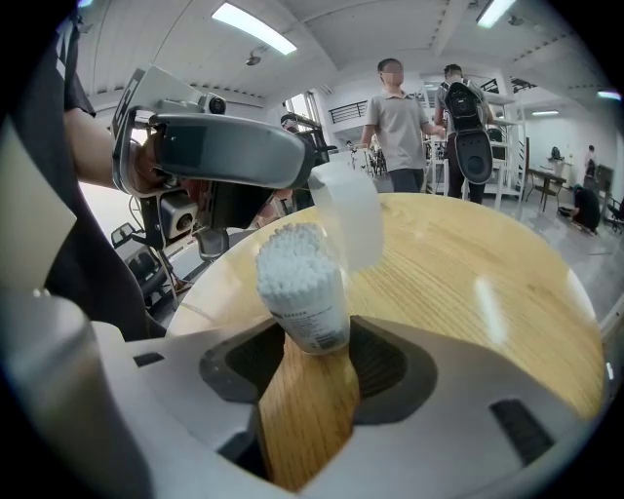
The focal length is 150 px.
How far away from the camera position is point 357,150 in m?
0.294

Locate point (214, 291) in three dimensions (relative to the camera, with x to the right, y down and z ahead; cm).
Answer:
(-15.6, 7.3, 19.5)

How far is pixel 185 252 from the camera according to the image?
1.757 m

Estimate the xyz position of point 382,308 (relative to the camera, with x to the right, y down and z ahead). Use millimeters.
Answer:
(60, 57, 120)

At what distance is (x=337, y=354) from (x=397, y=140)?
3.886 ft

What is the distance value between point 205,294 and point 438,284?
0.309 m

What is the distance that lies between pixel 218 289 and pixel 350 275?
19.6cm

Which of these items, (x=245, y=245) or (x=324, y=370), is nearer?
(x=324, y=370)

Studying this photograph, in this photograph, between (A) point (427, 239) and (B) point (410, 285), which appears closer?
(B) point (410, 285)

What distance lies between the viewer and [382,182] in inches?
128.10

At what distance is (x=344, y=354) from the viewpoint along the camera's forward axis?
99 mm

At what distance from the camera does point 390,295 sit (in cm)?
12.9

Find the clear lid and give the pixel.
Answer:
(349,216)

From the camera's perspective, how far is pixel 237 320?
14.4 centimetres

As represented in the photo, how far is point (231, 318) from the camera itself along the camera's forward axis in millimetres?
148

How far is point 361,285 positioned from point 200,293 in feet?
0.802

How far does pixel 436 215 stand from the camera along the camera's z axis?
0.227m

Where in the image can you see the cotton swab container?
(300, 285)

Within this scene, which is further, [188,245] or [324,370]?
[188,245]
